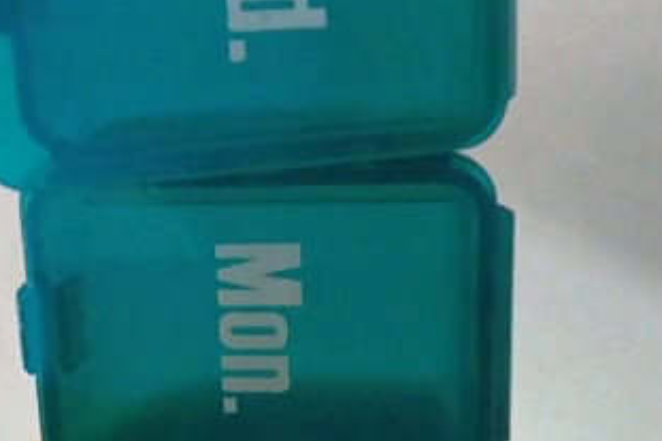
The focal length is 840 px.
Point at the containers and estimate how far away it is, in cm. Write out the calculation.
Position in the image: (265, 316)
Edges: (22, 192), (492, 192)
Size in pixels = 492 - 22 = 470 px
Actual size ≈ 3.7 cm
Distance = focal length × actual size / size in pixels = 840 × 3.7 / 470 = 6.6 cm
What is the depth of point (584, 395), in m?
0.14
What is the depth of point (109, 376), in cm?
6.9
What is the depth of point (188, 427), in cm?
6.9
